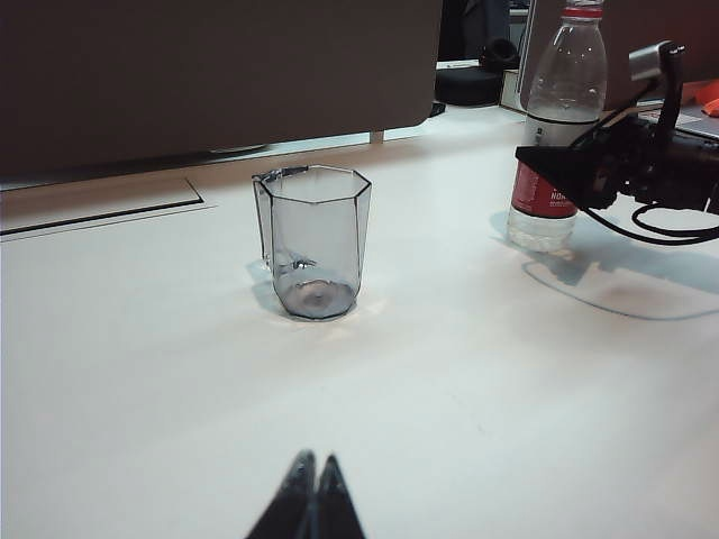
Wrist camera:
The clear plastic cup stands 104 mm high.
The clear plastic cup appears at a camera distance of 353 mm.
